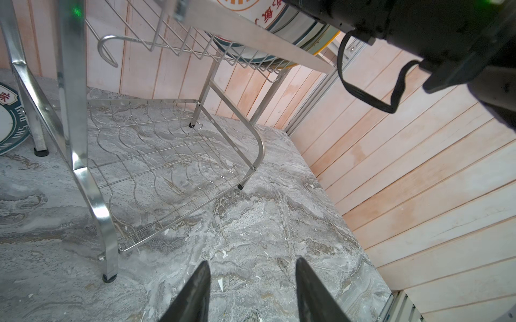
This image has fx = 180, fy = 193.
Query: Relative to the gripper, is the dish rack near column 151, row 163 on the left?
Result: Yes
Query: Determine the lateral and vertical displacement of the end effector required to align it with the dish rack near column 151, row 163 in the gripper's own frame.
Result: Left by 0.219 m, down by 0.085 m
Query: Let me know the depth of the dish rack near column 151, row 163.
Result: 0.387 m
